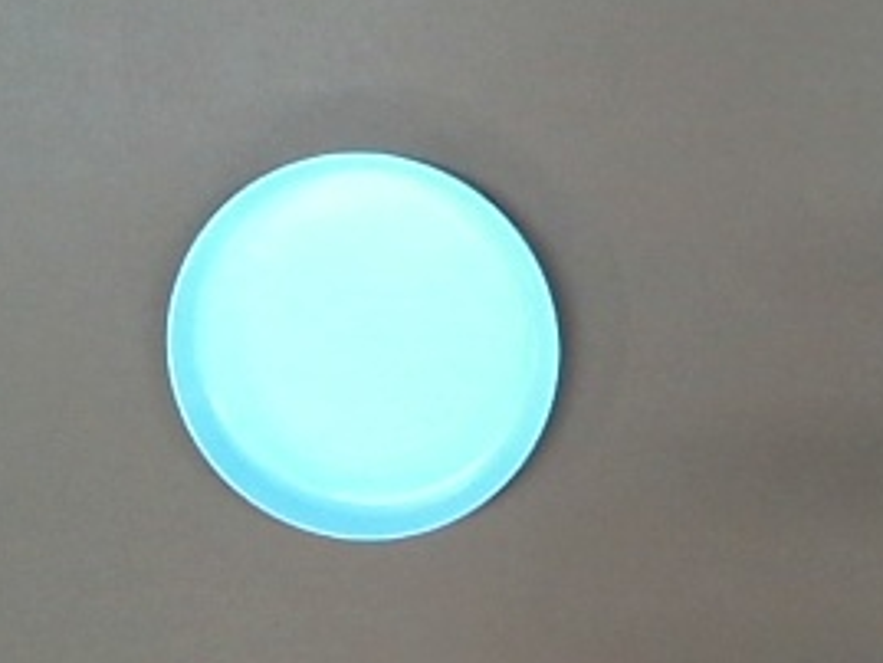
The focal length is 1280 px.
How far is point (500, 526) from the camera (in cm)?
63.6
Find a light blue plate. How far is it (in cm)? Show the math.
Pixel: (359, 316)
Edge pixels: (169, 347), (559, 347)
Apparent span = 559 - 169 = 390 px
Physical span ≈ 18.7 cm
Depth = focal length · physical span / apparent span = 1280 · 18.7 / 390 = 61.4 cm
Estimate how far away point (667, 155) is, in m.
0.60
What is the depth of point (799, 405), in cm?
62.2
